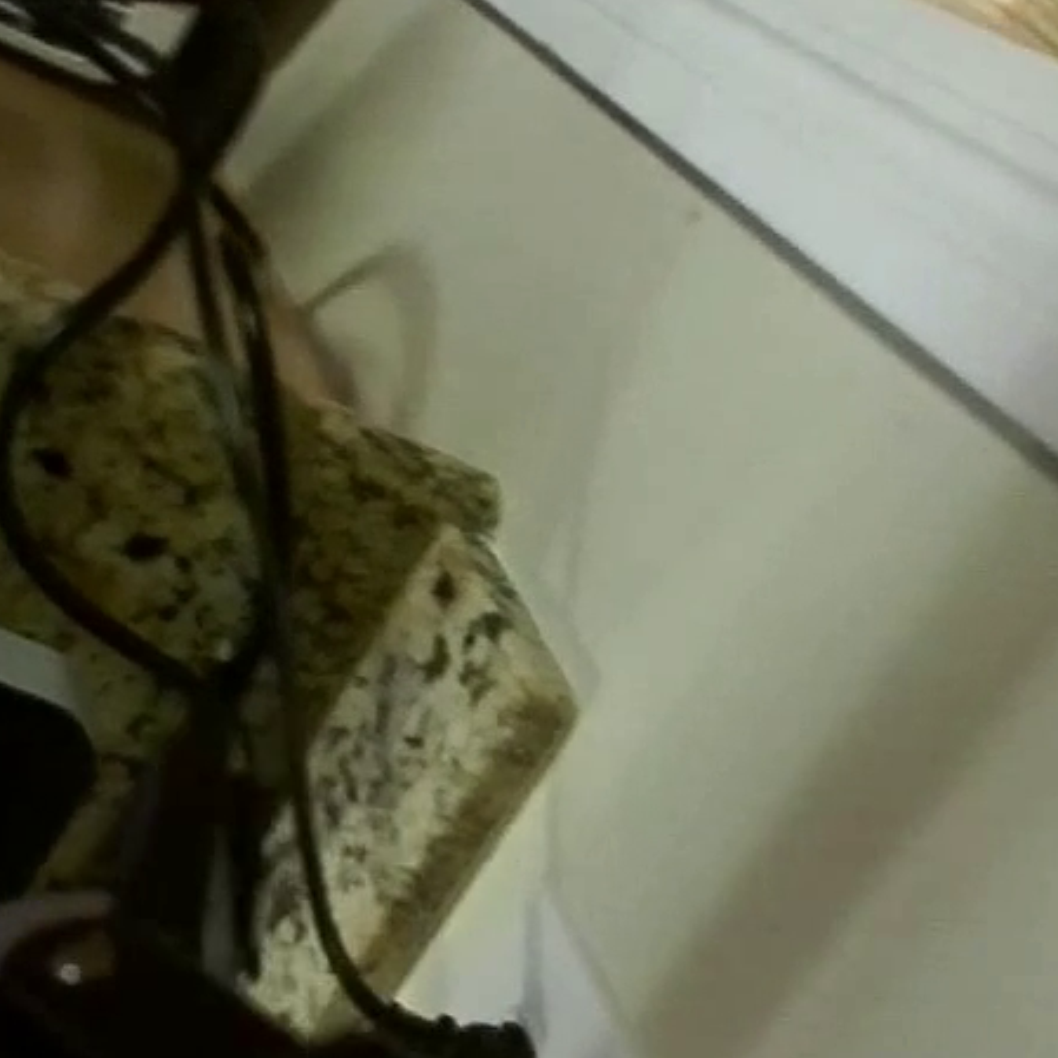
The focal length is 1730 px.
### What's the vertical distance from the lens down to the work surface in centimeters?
50.1

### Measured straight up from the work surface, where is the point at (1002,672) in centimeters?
22.5

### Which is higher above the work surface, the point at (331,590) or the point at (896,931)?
point at (896,931)

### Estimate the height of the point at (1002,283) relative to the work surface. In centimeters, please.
15.7

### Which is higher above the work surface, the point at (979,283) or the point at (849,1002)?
point at (849,1002)

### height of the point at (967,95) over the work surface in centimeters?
10.2

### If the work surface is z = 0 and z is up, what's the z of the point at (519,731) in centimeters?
10.1

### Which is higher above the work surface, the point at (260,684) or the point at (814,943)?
point at (814,943)

